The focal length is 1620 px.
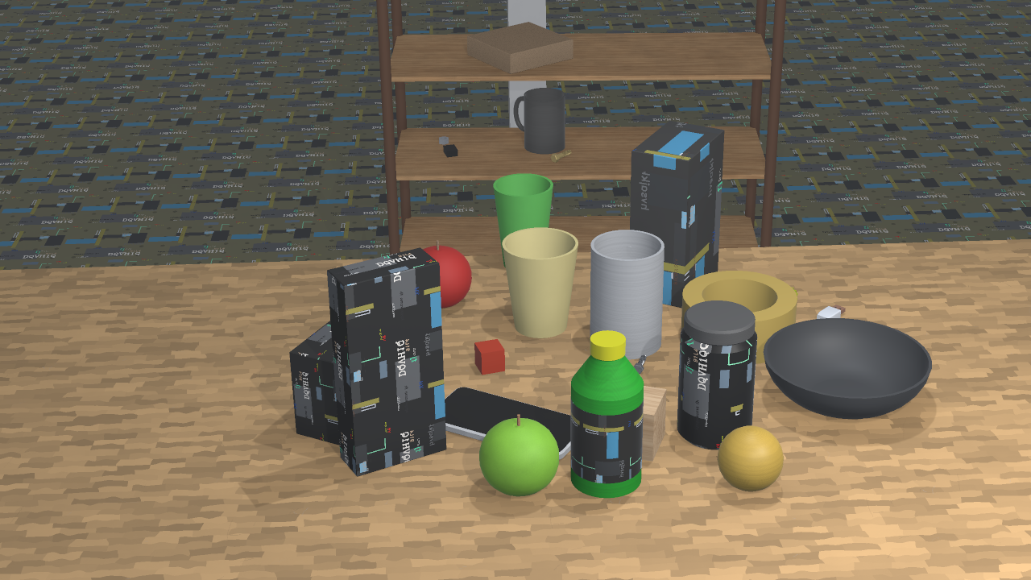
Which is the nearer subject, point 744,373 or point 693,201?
point 744,373

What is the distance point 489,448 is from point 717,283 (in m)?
0.394

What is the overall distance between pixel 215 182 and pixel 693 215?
2.763m

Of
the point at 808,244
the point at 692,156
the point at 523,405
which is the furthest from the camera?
the point at 808,244

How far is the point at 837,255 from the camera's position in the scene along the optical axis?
183.3 centimetres

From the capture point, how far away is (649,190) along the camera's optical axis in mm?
1682

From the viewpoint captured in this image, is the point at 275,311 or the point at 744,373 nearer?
the point at 744,373

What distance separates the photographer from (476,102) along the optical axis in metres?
4.785

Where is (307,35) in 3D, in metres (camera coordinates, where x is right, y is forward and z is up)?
(-0.692, 5.391, 0.847)

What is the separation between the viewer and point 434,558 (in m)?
1.329

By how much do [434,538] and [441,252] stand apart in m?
0.429

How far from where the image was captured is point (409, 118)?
4.678 m

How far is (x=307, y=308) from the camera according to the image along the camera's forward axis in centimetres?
173.3

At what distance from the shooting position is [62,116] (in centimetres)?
472.8

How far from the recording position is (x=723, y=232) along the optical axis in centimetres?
343.0

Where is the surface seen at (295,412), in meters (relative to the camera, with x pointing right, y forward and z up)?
(-0.203, 1.495, -0.113)

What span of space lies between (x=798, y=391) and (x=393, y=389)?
371mm
